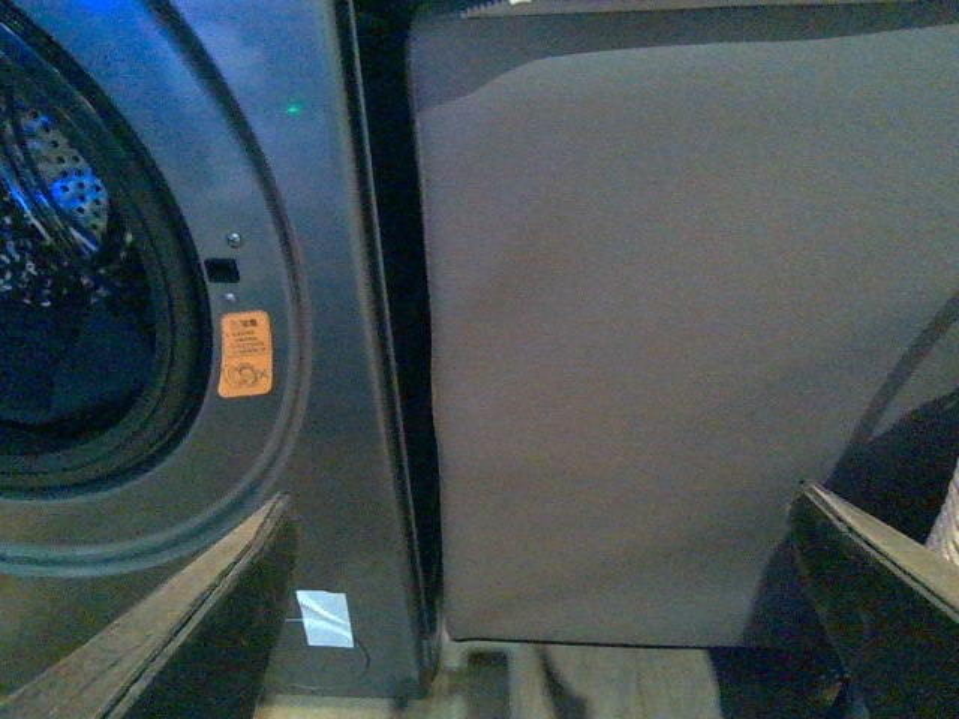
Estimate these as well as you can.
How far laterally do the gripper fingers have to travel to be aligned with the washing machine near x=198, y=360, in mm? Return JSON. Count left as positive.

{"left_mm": 181}

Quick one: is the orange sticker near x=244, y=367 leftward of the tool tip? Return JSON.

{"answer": true}

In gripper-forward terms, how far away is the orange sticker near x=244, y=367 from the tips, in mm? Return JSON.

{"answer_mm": 230}

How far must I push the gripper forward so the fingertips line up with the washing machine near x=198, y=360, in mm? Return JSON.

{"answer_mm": 240}

